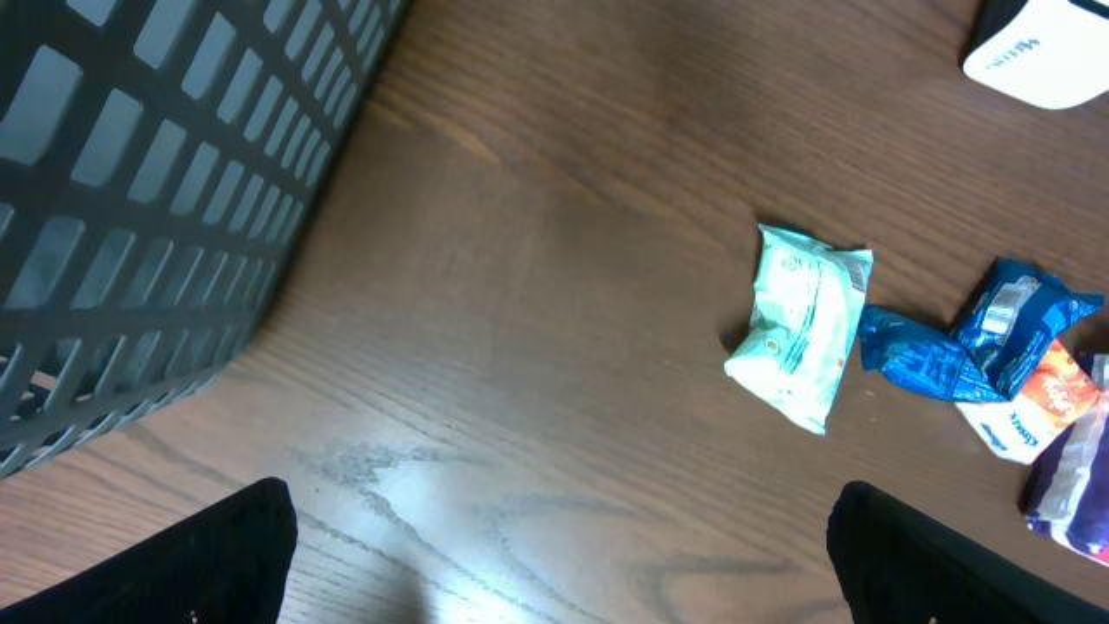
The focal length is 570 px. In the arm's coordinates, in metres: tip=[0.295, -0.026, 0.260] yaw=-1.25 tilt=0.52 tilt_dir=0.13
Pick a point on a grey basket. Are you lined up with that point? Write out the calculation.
Grey basket: at (179, 101)
Spot straight below the gripper: (511, 385)
Error right in the image ≈ -0.110 m
Error up in the image ≈ 0.102 m
Image right, in the arm's axes = (cos(yaw), sin(yaw)) = (cos(-1.25), sin(-1.25)) = (0.315, -0.949)
Image up, in the arm's axes = (-sin(yaw), cos(yaw)) = (0.949, 0.315)
Move = error right * image right + error up * image up = -0.110 * (0.315, -0.949) + 0.102 * (0.949, 0.315) = (0.062, 0.137) m
New position = tip + move = (0.295, -0.026) + (0.062, 0.137) = (0.357, 0.111) m
Distance to move = sqrt(0.062^2 + 0.137^2) = 0.150 m
Lined up (within 0.02 m)? 0.150 >= 0.02, so no
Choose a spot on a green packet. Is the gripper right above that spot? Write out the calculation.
Green packet: at (787, 363)
Spot straight below the gripper: (511, 385)
Error right in the image ≈ 0.167 m
Error up in the image ≈ 0.016 m
Image right, in the arm's axes = (cos(yaw), sin(yaw)) = (cos(-1.25), sin(-1.25)) = (0.315, -0.949)
Image up, in the arm's axes = (-sin(yaw), cos(yaw)) = (0.949, 0.315)
Move = error right * image right + error up * image up = 0.167 * (0.315, -0.949) + 0.016 * (0.949, 0.315) = (0.068, -0.153) m
New position = tip + move = (0.295, -0.026) + (0.068, -0.153) = (0.363, -0.179) m
Distance to move = sqrt(0.068^2 + (-0.153)^2) = 0.167 m
Lined up (within 0.02 m)? 0.167 >= 0.02, so no
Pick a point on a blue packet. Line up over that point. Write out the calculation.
Blue packet: at (1026, 311)
Spot straight below the gripper: (511, 385)
Error right in the image ≈ 0.325 m
Error up in the image ≈ 0.050 m
Image right, in the arm's axes = (cos(yaw), sin(yaw)) = (cos(-1.25), sin(-1.25)) = (0.315, -0.949)
Image up, in the arm's axes = (-sin(yaw), cos(yaw)) = (0.949, 0.315)
Move = error right * image right + error up * image up = 0.325 * (0.315, -0.949) + 0.050 * (0.949, 0.315) = (0.150, -0.293) m
New position = tip + move = (0.295, -0.026) + (0.150, -0.293) = (0.445, -0.319) m
Distance to move = sqrt(0.150^2 + (-0.293)^2) = 0.329 m
Lined up to begin with (within 0.02 m)? 0.329 >= 0.02, so no
